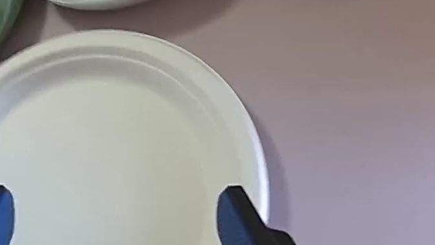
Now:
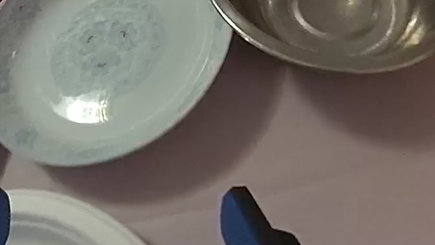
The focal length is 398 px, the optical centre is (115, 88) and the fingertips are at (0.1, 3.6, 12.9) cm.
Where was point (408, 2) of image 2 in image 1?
out of view
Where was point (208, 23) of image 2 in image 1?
out of view
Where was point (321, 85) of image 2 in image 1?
out of view
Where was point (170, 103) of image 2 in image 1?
out of view
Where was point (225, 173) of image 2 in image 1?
[220, 16]
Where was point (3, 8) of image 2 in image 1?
out of view
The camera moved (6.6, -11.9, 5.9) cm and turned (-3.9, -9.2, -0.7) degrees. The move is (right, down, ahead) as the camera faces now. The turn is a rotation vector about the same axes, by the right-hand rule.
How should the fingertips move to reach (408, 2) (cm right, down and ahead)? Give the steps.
Match in image 1: out of view, so can't triangulate
Depth ≈ 18.3 cm
Right of the camera ≈ 17.2 cm
Down from the camera ≈ -5.0 cm
From the fingertips = (right, down, depth) - fingertips = (17.2, -5.0, 18.3) - (0.1, 3.6, 12.9) = (17.1, -8.6, 5.4) cm
Is that point where the fingertips would close? no
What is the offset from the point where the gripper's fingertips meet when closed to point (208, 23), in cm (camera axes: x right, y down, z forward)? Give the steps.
Match in image 1: out of view, so can't triangulate
Depth ≈ 22.9 cm
Right of the camera ≈ 5.5 cm
Down from the camera ≈ -3.9 cm
From the fingertips = (right, down, depth) - fingertips = (5.5, -3.9, 22.9) - (0.1, 3.6, 12.9) = (5.4, -7.5, 10.0) cm
Is that point where the fingertips would close? no
